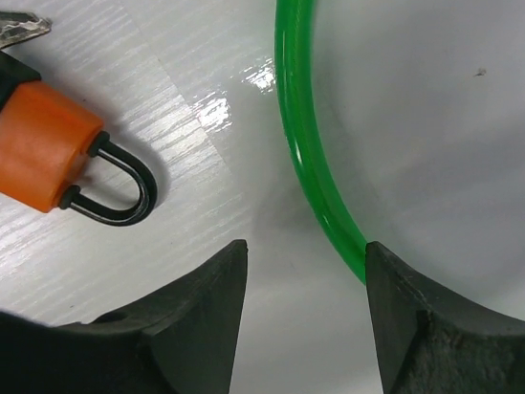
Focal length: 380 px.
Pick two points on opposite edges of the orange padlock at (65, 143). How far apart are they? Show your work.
Actual size ~ 4.2 cm
Edge pixels: (22, 202), (89, 112)
Size in the image = sqrt((89 - 22)**2 + (202 - 112)**2) = 112 px
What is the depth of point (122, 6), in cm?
12.9
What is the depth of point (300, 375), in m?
0.20
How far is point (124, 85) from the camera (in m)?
0.14
